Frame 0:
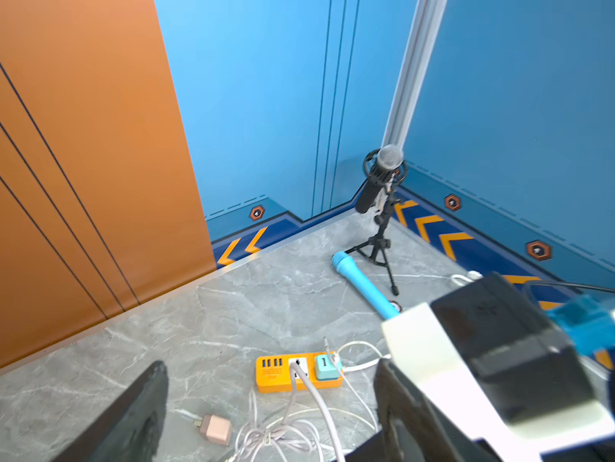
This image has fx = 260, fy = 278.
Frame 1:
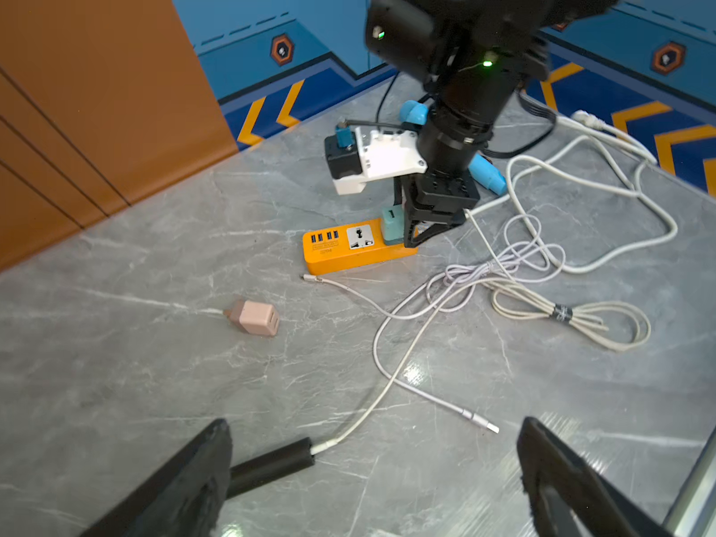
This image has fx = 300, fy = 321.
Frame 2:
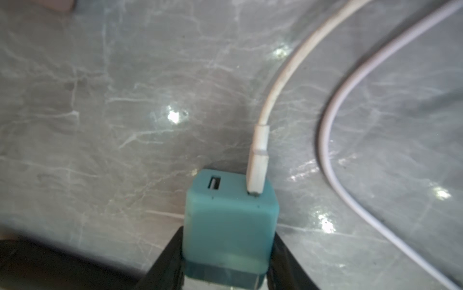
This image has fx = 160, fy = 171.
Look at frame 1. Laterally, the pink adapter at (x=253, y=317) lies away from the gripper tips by 14 cm left.
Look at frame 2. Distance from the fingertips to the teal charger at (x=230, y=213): 4 cm.
